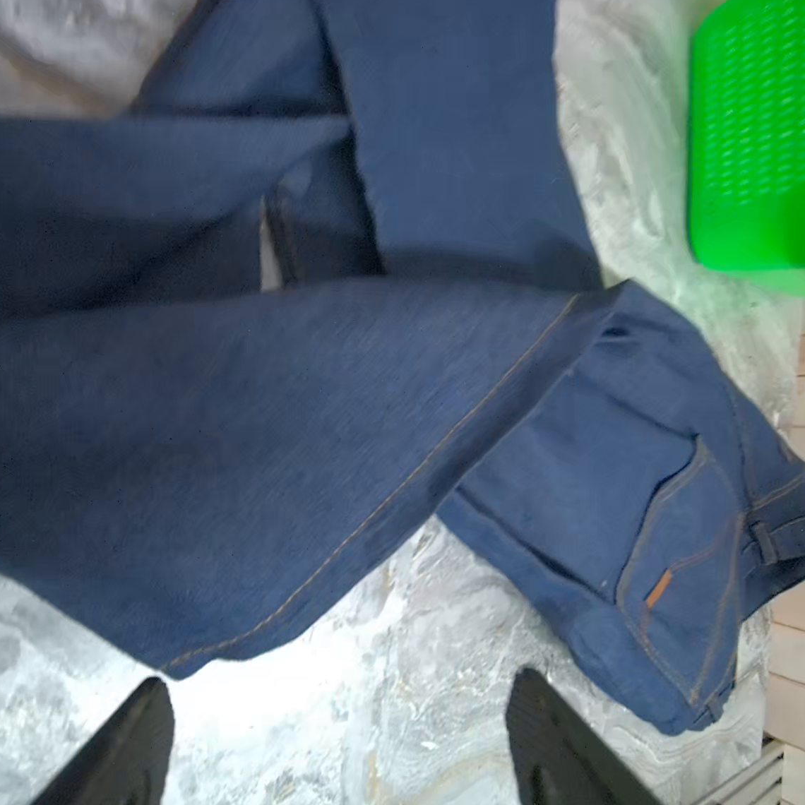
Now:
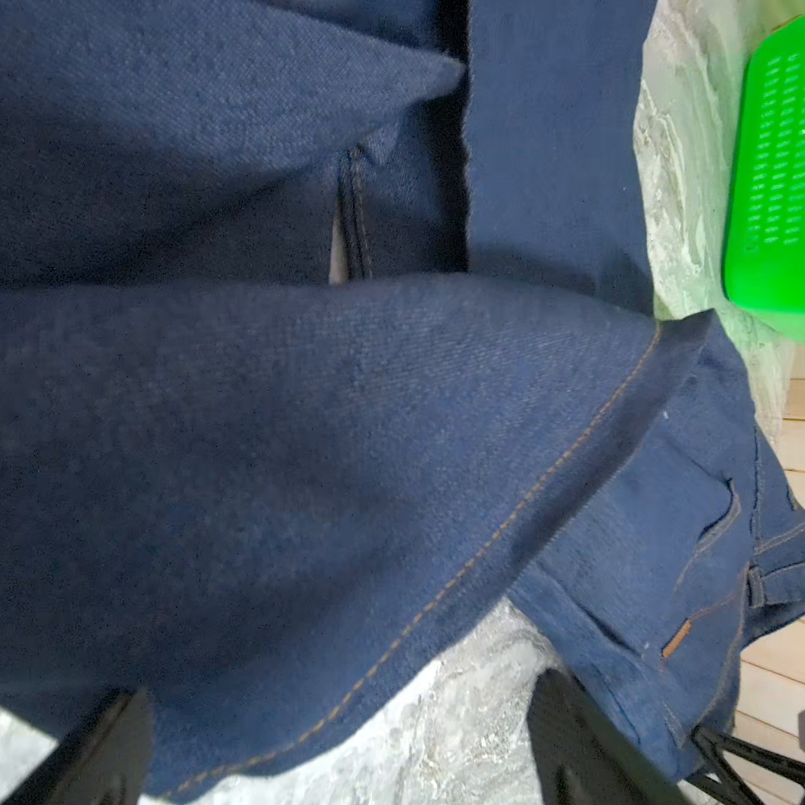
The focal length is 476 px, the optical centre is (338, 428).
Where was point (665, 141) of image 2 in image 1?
[599, 130]
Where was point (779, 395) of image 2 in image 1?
[787, 352]
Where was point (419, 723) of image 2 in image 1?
[391, 651]
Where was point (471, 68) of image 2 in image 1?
[354, 118]
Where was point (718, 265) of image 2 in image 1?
[683, 233]
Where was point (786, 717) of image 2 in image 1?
out of view
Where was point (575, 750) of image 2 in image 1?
on the gripper
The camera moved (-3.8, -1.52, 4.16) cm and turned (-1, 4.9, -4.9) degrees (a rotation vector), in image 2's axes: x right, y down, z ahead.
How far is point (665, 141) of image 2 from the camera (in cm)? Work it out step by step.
Same point in image 1: (599, 130)
Lens distortion: small, but non-square pixels can throw off triangulation
Depth ≈ 30.3 cm
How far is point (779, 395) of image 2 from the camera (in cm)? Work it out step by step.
Same point in image 1: (787, 352)
Lens distortion: small
Corrected for the turn = (787, 352) rotated by (1, -4.9, 4.9) degrees = (721, 384)
Parallax in x = 721 - 779 = -58 px
Pixels from centre = 721 - 338 = 383 px
Depth = (focal length × move right - pixels from centre × move ahead) / parallax = (476 × (-3.8) - 383 × 4.16) / (-58) = (-1808.8 - 1593.28) / (-58) = -3402.08 / (-58) = 58.7 cm
